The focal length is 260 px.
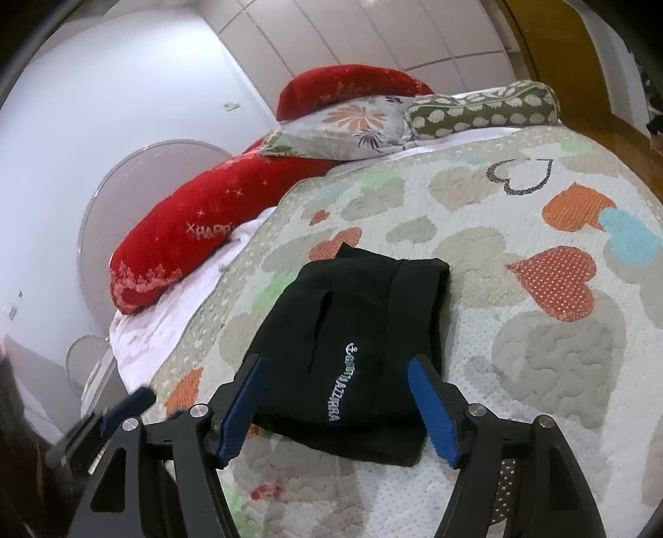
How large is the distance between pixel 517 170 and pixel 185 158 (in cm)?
180.3

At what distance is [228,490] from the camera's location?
18.0cm

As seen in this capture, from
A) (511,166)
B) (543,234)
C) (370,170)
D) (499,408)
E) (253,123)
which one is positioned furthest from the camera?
(253,123)

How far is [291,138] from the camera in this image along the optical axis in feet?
2.048

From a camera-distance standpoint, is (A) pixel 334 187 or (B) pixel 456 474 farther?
(A) pixel 334 187

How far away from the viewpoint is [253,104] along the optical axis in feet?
5.896

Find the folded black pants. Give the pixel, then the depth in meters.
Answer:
[352,331], 0.203 meters

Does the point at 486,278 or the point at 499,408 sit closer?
the point at 499,408

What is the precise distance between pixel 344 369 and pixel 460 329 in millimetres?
102

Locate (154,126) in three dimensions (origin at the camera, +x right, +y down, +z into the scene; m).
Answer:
(-1.236, -1.167, 1.151)

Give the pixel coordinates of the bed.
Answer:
[559,351]

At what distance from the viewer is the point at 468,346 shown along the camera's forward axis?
181mm

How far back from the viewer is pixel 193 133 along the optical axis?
138.9 centimetres

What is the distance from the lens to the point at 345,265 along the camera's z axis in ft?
0.766

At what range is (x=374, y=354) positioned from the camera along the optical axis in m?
0.185

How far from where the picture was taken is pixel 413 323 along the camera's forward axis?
0.175 meters

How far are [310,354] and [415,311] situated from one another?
0.092 m

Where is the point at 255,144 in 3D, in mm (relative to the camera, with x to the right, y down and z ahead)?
(-378, -728, 1046)

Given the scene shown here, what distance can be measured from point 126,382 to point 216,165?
1623 mm
